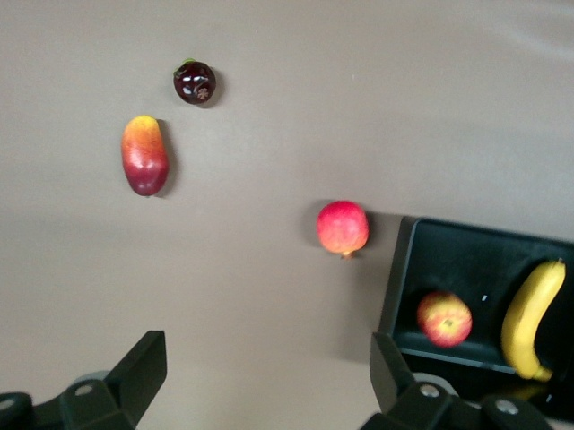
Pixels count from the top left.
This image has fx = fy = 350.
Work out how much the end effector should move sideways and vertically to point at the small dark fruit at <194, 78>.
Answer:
126 mm to the left, 232 mm up
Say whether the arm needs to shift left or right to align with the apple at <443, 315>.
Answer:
right
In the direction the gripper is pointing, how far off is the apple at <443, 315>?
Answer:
317 mm
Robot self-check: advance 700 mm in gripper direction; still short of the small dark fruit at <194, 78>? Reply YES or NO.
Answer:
NO
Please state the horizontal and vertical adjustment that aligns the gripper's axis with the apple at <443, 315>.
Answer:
227 mm to the right, 103 mm down
